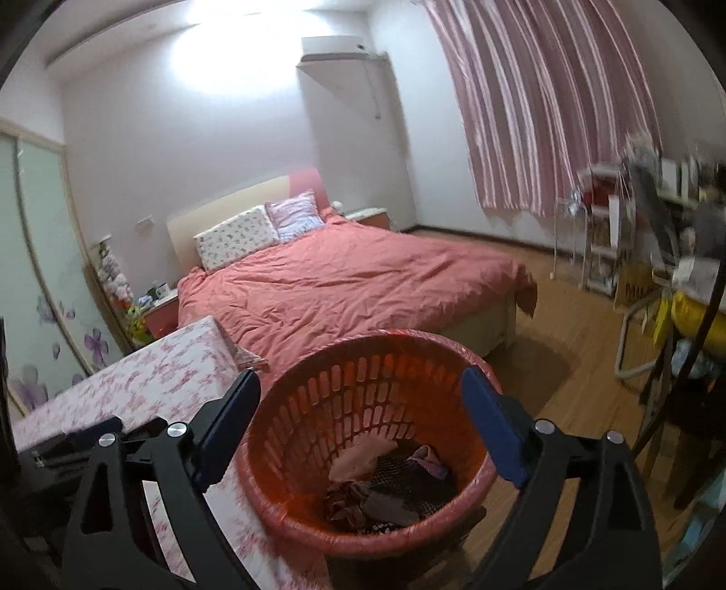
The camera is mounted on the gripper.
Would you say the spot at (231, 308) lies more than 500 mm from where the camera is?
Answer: yes
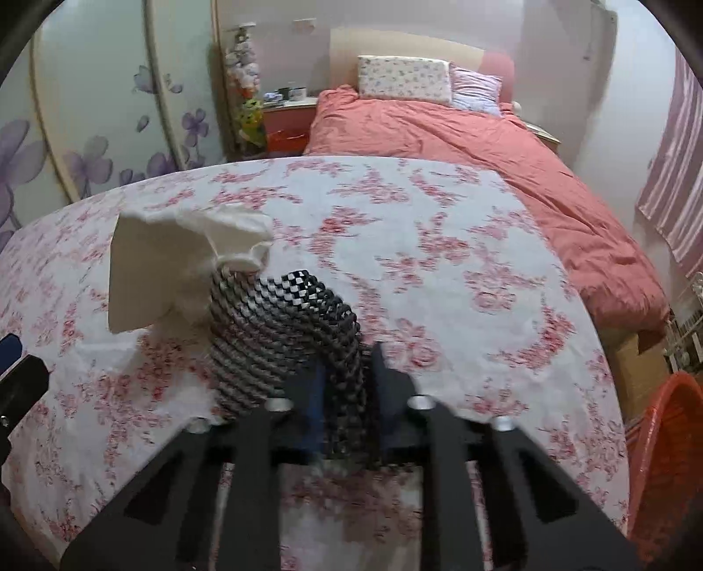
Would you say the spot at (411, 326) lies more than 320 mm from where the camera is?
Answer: no
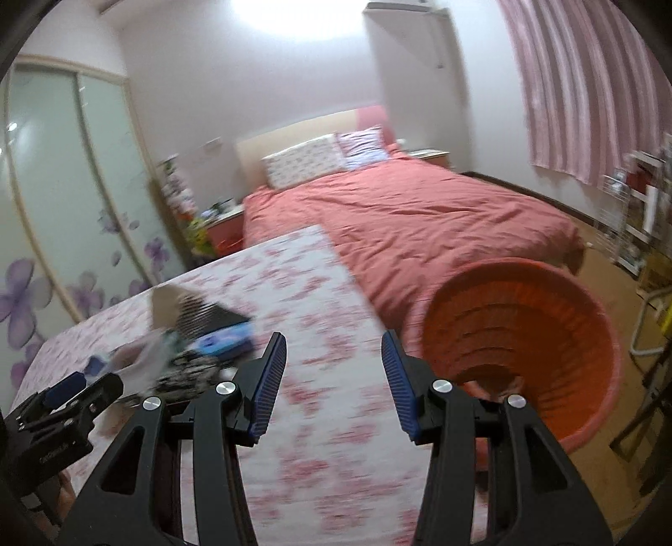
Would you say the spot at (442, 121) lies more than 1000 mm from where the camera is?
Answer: yes
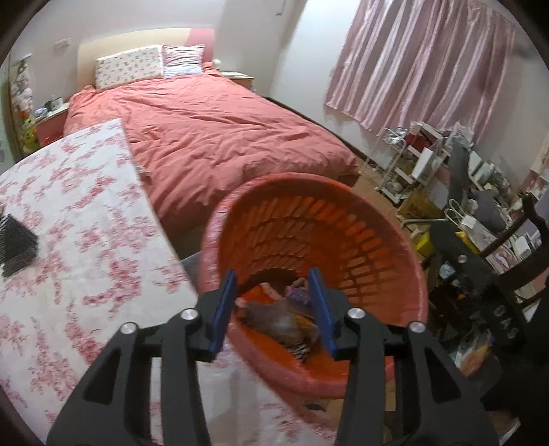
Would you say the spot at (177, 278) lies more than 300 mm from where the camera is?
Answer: no
